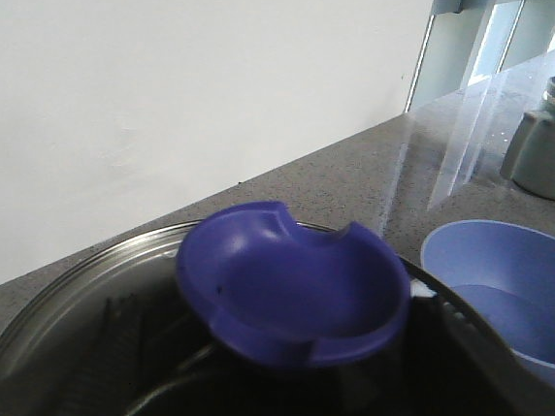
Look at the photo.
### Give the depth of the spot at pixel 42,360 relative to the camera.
The depth is 3.2 in.

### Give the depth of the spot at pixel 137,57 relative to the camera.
The depth is 14.3 in.

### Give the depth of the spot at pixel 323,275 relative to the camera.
The depth is 5.7 in.

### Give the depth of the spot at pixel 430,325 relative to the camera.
The depth is 3.7 in.

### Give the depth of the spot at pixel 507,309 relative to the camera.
The depth is 15.3 in.

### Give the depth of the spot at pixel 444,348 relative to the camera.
The depth is 3.5 in.

